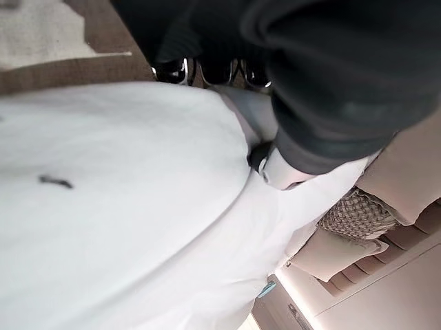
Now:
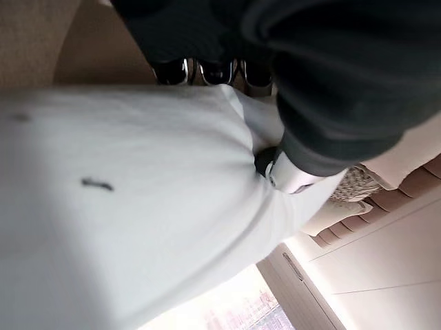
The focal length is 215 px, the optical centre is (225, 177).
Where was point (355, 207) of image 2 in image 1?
[371, 245]
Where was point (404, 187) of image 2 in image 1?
[420, 223]
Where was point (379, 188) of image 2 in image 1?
[396, 223]
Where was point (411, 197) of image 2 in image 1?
[427, 233]
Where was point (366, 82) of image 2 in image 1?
on the gripper
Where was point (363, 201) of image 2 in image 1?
[379, 239]
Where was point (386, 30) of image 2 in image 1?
on the gripper
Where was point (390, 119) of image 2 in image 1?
on the gripper
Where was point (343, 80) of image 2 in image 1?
on the gripper
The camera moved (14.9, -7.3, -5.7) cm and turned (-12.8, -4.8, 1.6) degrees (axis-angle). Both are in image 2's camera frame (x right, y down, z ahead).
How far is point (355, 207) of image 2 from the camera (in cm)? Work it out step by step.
In image 1: (371, 245)
Lens distortion: small
With the camera's turn undone = (371, 245) rotated by (12.8, 4.8, -1.6) degrees = (393, 193)
Parallax in x = 393 − 355 = 38 px
Pixels from centre = 393 − 225 = 168 px
Depth = (focal length × move right − pixels from centre × move ahead) ÷ parallax = (215 × 14.9 − 168 × (-5.7)) ÷ 38 = (3203.5 − (-957.6)) ÷ 38 = 4161.1 ÷ 38 = 109.5 cm
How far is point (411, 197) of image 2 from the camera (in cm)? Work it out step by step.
In image 1: (427, 233)
Lens distortion: small
With the camera's turn undone = (427, 233) rotated by (12.8, 4.8, -1.6) degrees = (458, 180)
Parallax in x = 458 − 411 = 47 px
Pixels from centre = 458 − 225 = 233 px
Depth = (focal length × move right − pixels from centre × move ahead) ÷ parallax = (215 × 14.9 − 233 × (-5.7)) ÷ 47 = (3203.5 − (-1328.1)) ÷ 47 = 4531.6 ÷ 47 = 96.4 cm
